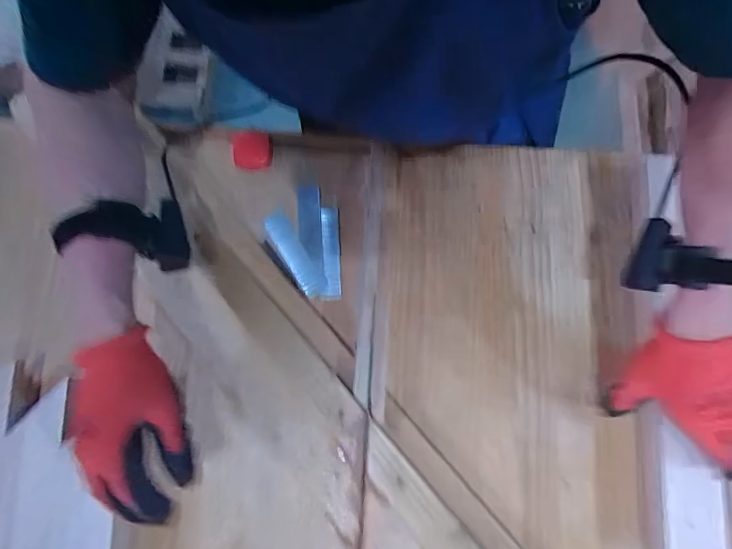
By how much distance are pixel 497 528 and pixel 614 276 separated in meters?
0.333

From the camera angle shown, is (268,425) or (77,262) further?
(268,425)

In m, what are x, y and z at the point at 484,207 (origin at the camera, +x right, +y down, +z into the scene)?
(0.155, -0.088, 0.519)

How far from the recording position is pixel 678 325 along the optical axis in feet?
1.120

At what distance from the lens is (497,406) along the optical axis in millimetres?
469

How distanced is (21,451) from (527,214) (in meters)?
0.624

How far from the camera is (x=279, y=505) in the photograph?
1.443 feet

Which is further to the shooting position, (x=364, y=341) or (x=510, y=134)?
(x=510, y=134)

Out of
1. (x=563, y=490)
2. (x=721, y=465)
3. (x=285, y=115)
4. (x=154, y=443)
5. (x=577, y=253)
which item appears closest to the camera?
(x=154, y=443)

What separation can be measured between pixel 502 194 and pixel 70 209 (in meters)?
0.472

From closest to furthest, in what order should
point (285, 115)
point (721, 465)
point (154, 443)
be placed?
point (154, 443) → point (721, 465) → point (285, 115)

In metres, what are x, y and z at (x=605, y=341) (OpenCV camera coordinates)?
(0.294, 0.082, 0.486)

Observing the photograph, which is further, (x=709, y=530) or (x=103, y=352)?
(x=709, y=530)

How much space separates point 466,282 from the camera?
1.633 ft

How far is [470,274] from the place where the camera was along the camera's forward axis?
499 millimetres

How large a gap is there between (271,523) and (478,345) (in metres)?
0.308

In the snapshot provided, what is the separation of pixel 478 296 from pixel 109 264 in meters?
0.393

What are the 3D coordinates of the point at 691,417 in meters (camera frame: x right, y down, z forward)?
(0.314, 0.138, 0.382)

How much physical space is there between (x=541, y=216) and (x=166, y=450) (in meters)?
0.488

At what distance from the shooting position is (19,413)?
1.400ft

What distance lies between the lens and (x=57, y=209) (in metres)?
0.343

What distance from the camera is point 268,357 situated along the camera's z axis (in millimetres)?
452

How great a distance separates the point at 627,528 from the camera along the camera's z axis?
17.19 inches
